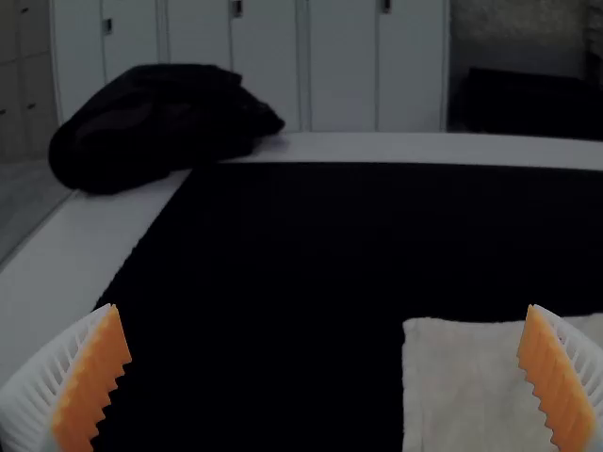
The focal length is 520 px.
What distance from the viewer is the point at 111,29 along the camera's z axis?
126.04 inches

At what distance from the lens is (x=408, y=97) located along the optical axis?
3.471 metres

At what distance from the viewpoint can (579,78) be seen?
376.7 centimetres

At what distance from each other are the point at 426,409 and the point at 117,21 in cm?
364.8

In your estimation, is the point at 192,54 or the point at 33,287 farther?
the point at 192,54

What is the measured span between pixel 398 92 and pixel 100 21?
7.418ft

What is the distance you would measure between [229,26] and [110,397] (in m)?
3.295

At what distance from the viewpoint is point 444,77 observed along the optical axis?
11.132 ft

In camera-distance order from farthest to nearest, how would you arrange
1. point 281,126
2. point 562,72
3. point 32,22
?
point 562,72, point 32,22, point 281,126

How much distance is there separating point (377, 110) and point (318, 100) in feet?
1.352

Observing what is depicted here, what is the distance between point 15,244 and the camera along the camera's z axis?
2.525 meters

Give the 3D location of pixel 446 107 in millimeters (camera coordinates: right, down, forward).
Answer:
(827, -900, 3498)

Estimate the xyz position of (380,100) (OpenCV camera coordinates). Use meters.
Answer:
(0.355, -0.934, 3.487)

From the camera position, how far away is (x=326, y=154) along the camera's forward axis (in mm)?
982

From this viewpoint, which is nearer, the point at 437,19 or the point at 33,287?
the point at 33,287

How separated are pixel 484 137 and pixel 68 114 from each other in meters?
3.453

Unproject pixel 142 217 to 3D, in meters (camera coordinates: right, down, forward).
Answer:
(-0.273, -0.027, 0.719)

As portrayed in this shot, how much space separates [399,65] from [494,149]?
99.49 inches

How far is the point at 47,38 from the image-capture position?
3.244 meters

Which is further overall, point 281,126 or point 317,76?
point 317,76

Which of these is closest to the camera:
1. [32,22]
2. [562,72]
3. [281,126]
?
[281,126]

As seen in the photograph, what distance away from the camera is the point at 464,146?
104.7 centimetres

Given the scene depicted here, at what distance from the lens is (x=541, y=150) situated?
103.4 cm
